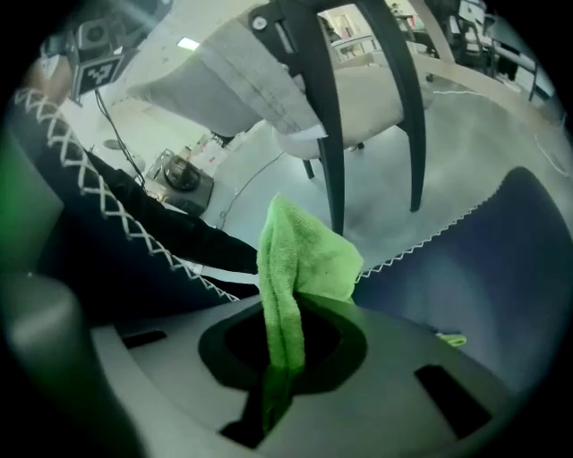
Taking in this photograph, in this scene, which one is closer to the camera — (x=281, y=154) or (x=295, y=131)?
(x=295, y=131)

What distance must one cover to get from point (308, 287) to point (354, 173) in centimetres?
68.6

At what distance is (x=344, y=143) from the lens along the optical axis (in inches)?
7.22

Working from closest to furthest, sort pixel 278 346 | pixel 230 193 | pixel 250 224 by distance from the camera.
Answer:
1. pixel 278 346
2. pixel 250 224
3. pixel 230 193

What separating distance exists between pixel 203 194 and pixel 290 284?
1.79m

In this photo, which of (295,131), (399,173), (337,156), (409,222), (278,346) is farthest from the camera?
(399,173)

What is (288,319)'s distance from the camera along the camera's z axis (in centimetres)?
7.4

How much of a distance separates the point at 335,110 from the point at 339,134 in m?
0.03

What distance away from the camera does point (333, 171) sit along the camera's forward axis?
0.684 ft

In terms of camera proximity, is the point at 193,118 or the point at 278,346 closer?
the point at 278,346

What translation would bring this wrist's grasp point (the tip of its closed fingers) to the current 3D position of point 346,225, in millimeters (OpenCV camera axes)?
(263, -58, 434)

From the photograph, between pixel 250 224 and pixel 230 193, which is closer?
pixel 250 224

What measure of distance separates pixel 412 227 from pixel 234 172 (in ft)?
5.45

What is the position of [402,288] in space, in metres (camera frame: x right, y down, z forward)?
(0.096, 0.051, 0.085)

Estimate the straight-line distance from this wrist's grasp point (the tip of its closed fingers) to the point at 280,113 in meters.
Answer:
0.17

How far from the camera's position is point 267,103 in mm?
105

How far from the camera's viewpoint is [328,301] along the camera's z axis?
7.9 cm

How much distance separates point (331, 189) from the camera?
24.7 cm

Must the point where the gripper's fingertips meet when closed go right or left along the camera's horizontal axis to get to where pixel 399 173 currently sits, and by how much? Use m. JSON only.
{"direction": "right", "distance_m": 0.517}

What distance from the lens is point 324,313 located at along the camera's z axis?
0.07 m

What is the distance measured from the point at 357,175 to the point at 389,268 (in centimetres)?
62.9

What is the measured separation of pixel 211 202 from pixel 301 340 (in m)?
1.72

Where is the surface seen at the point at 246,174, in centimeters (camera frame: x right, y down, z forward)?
(-38.6, -51.0, 124.3)

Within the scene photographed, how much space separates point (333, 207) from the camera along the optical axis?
0.30m

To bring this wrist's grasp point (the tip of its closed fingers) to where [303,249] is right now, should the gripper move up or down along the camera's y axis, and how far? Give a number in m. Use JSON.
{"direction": "up", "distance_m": 0.037}

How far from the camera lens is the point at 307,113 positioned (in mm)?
116

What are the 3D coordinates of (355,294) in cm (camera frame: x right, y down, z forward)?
(6.2, 6.1, 10.6)
